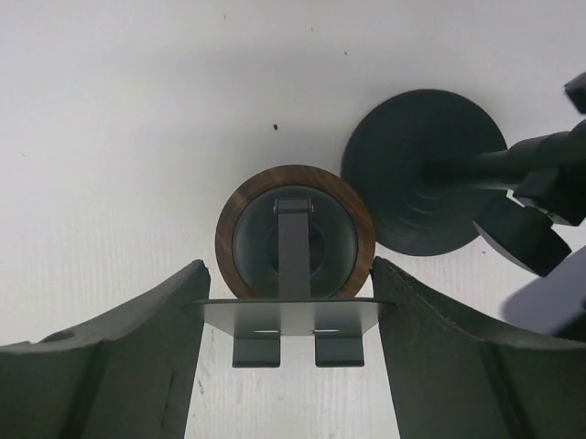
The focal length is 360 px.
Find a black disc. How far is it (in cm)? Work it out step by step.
Position in the image: (419, 127)
Opposite edges: (390, 98), (469, 242)
Size in pixels = sqrt((469 - 390)**2 + (242 - 98)**2) = 164 px
Actual size ~ 11.1 cm
Distance = focal length * actual size / size in pixels = 360 * 11.1 / 164 = 24.4 cm
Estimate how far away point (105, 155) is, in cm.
25.3
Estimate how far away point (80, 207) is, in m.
0.26
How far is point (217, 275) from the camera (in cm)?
25.9
